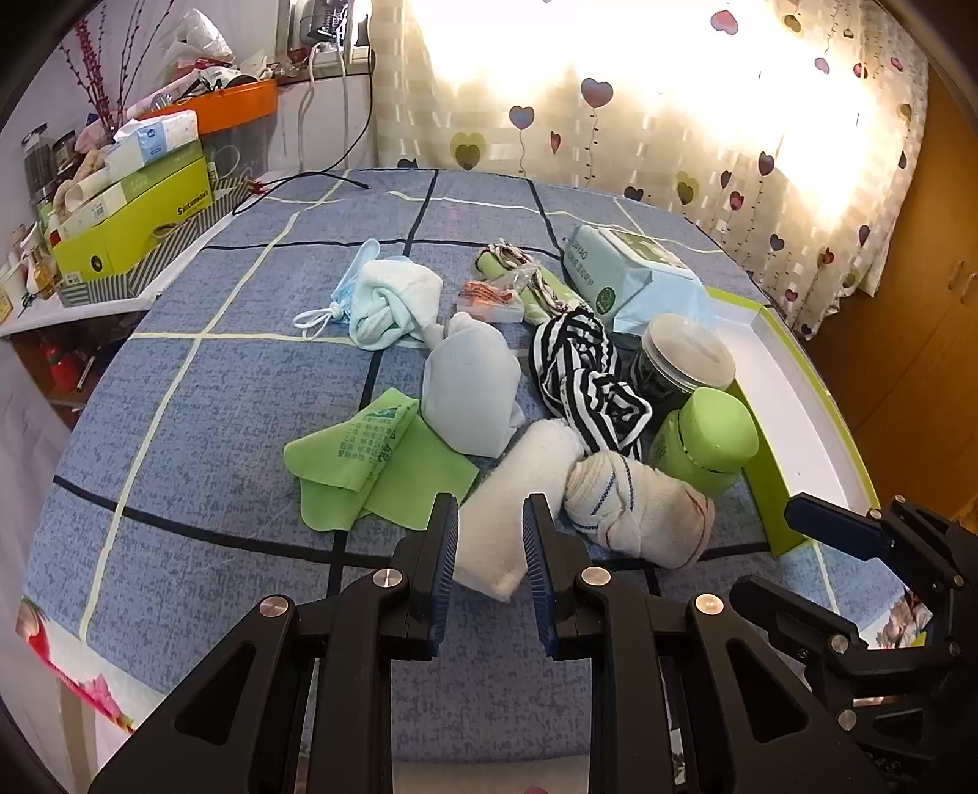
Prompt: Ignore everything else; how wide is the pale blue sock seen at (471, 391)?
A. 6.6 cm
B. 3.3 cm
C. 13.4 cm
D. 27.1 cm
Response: A. 6.6 cm

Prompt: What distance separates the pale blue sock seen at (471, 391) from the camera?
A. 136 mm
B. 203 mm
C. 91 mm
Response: B. 203 mm

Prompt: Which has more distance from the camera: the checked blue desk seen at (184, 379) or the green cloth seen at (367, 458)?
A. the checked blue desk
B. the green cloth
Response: A. the checked blue desk

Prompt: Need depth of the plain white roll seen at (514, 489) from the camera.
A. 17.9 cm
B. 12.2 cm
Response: A. 17.9 cm

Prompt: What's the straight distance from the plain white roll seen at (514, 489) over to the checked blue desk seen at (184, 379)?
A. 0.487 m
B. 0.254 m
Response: B. 0.254 m

